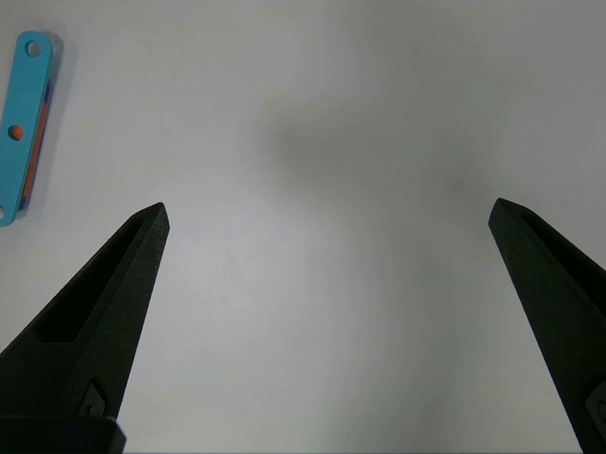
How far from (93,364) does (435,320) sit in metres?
0.245

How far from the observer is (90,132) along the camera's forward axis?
26.2cm

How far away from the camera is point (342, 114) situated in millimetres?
265

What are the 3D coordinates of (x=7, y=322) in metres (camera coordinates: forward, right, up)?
(0.278, -0.200, -0.064)

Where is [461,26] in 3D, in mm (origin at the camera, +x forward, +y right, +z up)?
(260, 98, 123)

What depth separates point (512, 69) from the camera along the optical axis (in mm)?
265

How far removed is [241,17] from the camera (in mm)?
255

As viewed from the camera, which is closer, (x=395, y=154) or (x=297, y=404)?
(x=395, y=154)

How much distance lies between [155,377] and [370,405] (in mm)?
150

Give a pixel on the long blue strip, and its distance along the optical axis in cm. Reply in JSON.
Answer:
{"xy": [17, 128], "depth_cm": 25.3}

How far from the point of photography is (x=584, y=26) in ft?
0.861

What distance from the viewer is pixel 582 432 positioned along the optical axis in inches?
3.34

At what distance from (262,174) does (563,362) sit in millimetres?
205

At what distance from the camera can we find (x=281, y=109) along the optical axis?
0.263 m

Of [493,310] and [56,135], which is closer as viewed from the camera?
[56,135]

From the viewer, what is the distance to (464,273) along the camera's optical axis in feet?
0.919

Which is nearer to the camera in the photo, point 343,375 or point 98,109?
point 98,109

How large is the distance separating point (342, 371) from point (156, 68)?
9.08 inches
